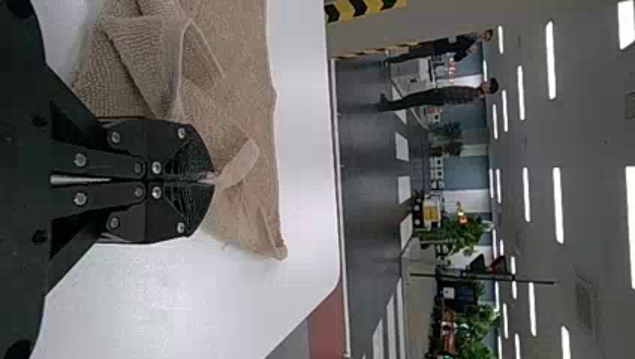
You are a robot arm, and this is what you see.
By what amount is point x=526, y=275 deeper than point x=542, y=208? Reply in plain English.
The distance from the camera to point x=526, y=275 exceeds that to point x=542, y=208 by 1.54 m.
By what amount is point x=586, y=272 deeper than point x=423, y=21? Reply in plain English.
The distance from the camera to point x=586, y=272 exceeds that to point x=423, y=21 by 2.09 m.
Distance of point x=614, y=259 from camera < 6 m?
yes
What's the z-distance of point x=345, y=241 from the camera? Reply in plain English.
In camera coordinates, point x=345, y=241 has a depth of 3.34 m.
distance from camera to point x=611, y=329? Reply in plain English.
Relative to the camera, point x=611, y=329 sits at a depth of 3.81 m.
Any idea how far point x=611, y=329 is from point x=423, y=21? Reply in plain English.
A string stretched from point x=611, y=329 to point x=423, y=21 would measure 4.23 m.
